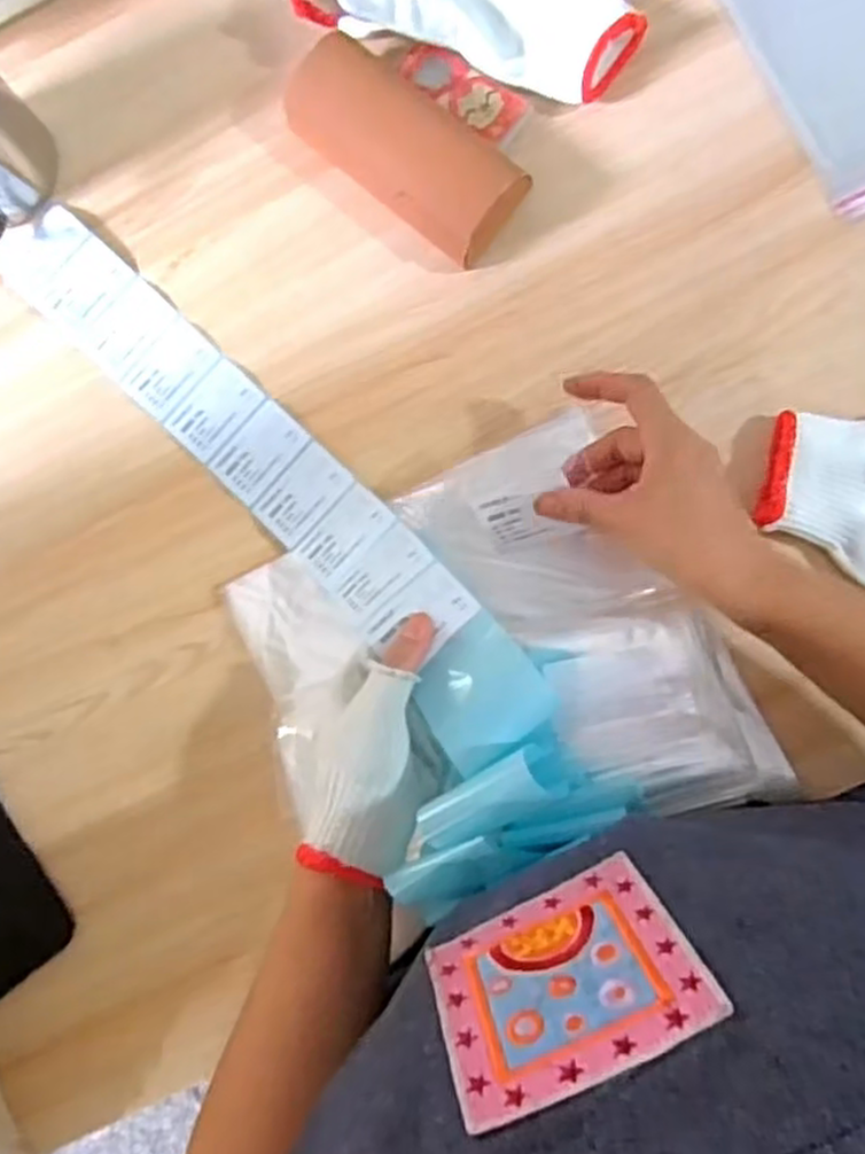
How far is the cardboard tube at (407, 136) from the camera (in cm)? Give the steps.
Endpoints: (300, 61), (505, 224)
Real size ~ 16.0 cm
Size in the image = sqrt((505 - 300)**2 + (224 - 61)**2) = 262 px
Focal length ~ 850 px
Depth = focal length * real size / size in the image = 850 * 16.0 / 262 = 51.9 cm
